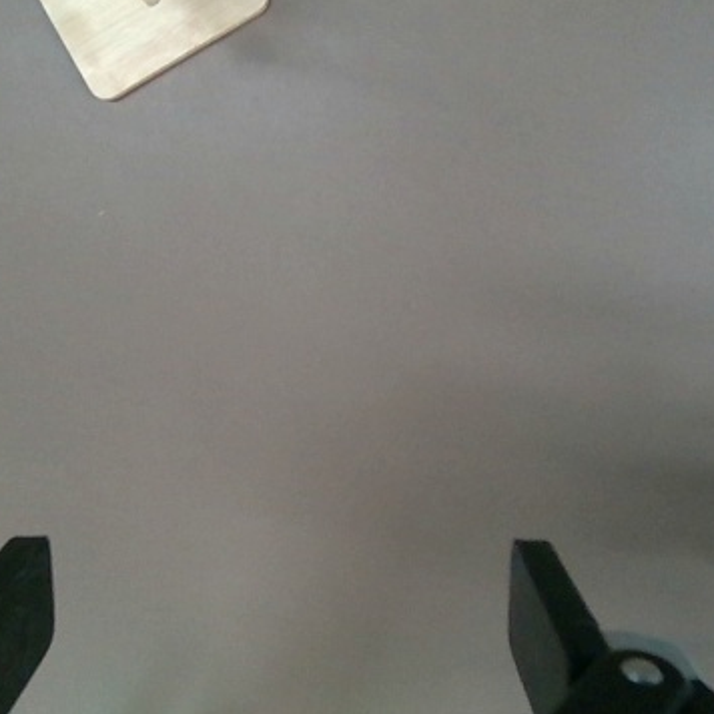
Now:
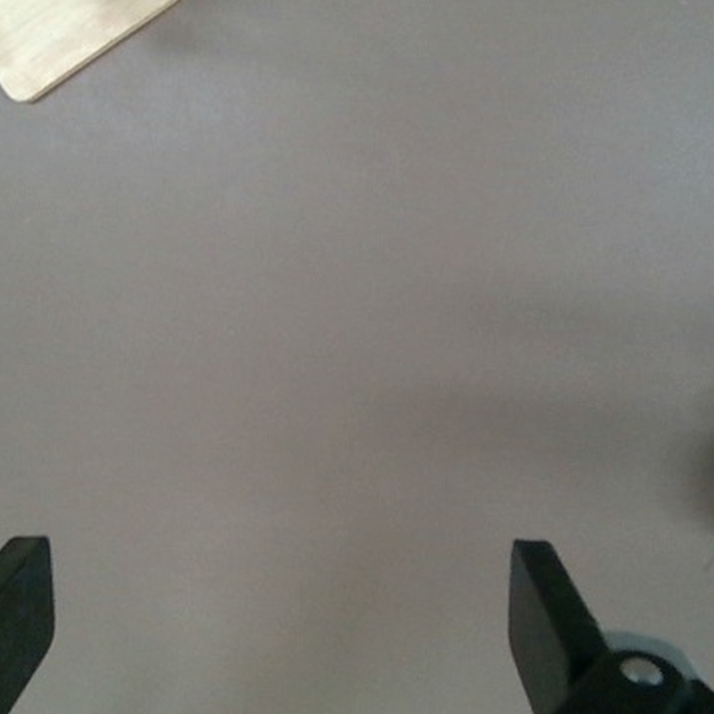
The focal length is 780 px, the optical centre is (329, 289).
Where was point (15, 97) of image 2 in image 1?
[98, 95]
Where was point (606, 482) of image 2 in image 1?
[640, 512]
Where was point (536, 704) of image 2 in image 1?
on the gripper
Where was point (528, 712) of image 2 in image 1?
on the gripper
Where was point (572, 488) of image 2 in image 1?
[606, 515]
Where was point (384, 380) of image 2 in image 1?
[431, 394]
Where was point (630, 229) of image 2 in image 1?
[688, 269]
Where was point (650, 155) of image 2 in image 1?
out of view
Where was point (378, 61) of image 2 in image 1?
[452, 85]
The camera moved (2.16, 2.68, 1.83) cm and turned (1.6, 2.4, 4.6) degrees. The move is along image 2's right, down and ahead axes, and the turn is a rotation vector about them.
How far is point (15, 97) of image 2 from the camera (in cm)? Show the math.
Match in image 1: (98, 95)
Lens distortion: small
Without the rotation = (98, 95) rotated by (-1.6, -2.4, -4.6) degrees = (49, 136)
Shift in y = 136 − 97 = 39 px
Pixels from centre = 136 − 289 = -153 px
Depth = (focal length × move down − pixels from centre × move ahead) ÷ shift = (780 × 2.68 − (-153) × 1.83) ÷ 39 = (2090.4 − (-279.99)) ÷ 39 = 2370.39 ÷ 39 = 60.8 cm
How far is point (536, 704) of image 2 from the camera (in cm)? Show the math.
Match in image 1: it moves with the camera, so can't triangulate
Depth ≈ 12.8 cm
